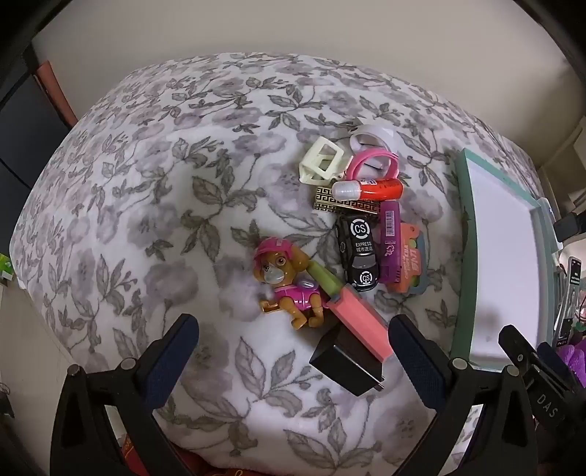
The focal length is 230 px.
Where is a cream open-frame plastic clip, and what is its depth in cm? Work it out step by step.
Location: (322, 163)
Edge pixels: (304, 155), (342, 176)
Span in pixels = √((342 - 304)² + (176 - 155)²) = 43 px
Physical span ≈ 4.4 cm
Depth = focal length · physical span / span in pixels = 230 · 4.4 / 43 = 23.5 cm
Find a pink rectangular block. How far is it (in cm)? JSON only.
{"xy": [361, 322], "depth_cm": 15.4}
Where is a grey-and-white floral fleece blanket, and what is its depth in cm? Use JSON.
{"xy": [128, 220], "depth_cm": 22.1}
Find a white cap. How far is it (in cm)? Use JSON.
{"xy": [346, 191], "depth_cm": 19.7}
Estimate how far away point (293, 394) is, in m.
0.166
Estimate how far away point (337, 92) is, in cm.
30.7
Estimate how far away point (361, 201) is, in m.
0.213
